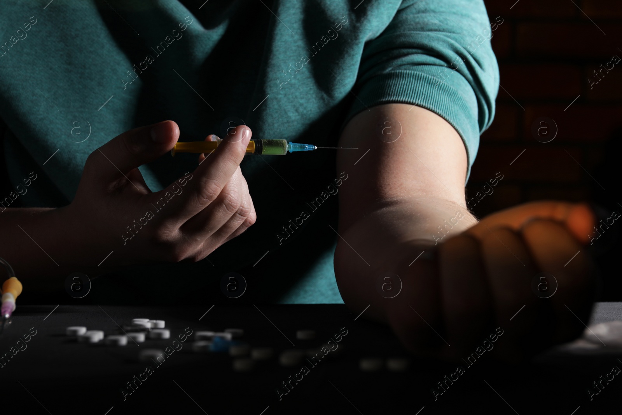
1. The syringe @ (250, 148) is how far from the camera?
Somewhere near 45.1 cm.
